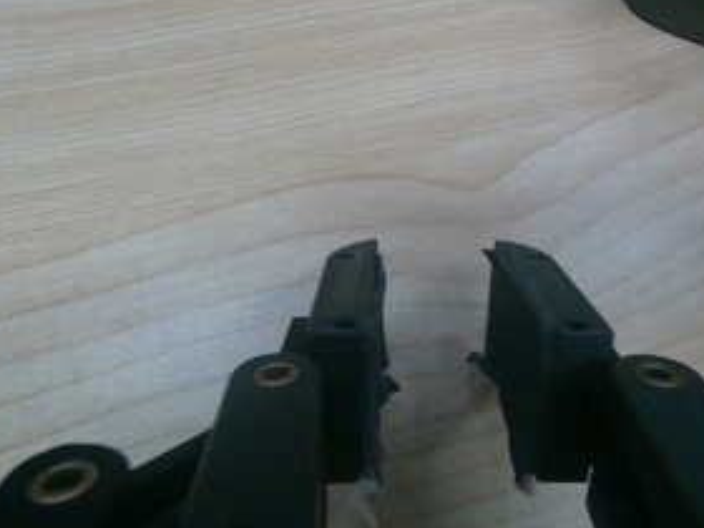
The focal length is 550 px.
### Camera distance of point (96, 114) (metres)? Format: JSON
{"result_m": 0.145}

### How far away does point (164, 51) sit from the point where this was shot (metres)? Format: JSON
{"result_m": 0.155}

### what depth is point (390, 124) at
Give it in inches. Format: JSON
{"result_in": 5.5}

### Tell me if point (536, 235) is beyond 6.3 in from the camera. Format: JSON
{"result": false}

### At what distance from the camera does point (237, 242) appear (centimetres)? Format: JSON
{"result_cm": 12.6}

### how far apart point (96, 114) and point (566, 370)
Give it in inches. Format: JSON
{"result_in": 5.2}

